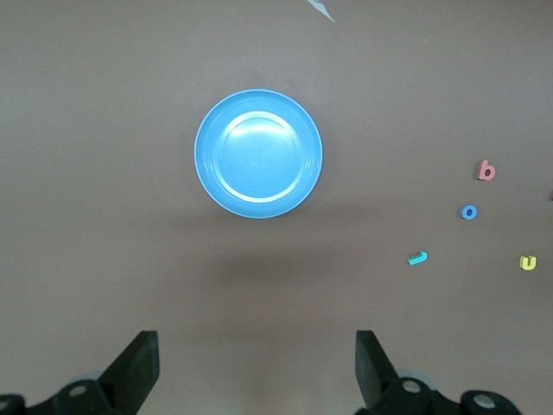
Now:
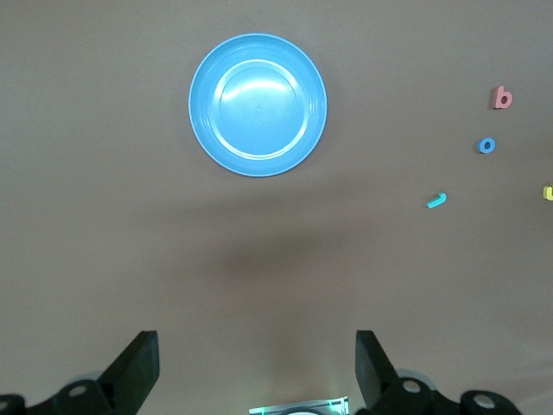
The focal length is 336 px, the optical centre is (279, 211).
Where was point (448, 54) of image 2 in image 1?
[439, 126]
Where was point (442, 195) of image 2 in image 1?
[424, 254]
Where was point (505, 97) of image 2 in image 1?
[488, 170]
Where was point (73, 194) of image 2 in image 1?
[76, 213]
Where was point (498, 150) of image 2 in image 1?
[480, 218]
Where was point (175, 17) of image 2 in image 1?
[193, 66]
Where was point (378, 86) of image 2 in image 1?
[371, 147]
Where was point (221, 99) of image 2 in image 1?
[225, 143]
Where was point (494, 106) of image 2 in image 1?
[478, 177]
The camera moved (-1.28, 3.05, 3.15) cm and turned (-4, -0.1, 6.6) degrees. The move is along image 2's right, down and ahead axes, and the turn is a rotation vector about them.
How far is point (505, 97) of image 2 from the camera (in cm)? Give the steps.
Match in image 1: (488, 170)
Lens distortion: small
Corrected for the turn = (488, 170) rotated by (4, 0.1, -6.6) degrees = (484, 122)
Disparity in y = 122 - 97 = 25 px
Pixels from centre = 122 - 211 = -89 px
Depth = (focal length * move down - pixels from centre * move ahead) / disparity = (336 * 3.05 - (-89) * 3.15) / 25 = (1024.8 - (-280.35)) / 25 = 1305.15 / 25 = 52.2 cm
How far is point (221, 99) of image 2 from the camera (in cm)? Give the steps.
Match in image 1: (225, 143)
Lens distortion: small
Corrected for the turn = (225, 143) rotated by (4, 0.1, -6.6) degrees = (216, 125)
Disparity in y = 125 - 99 = 26 px
Pixels from centre = 125 - 211 = -86 px
Depth = (focal length * move down - pixels from centre * move ahead) / disparity = (336 * 3.05 - (-86) * 3.15) / 26 = (1024.8 - (-270.9)) / 26 = 1295.7 / 26 = 49.8 cm
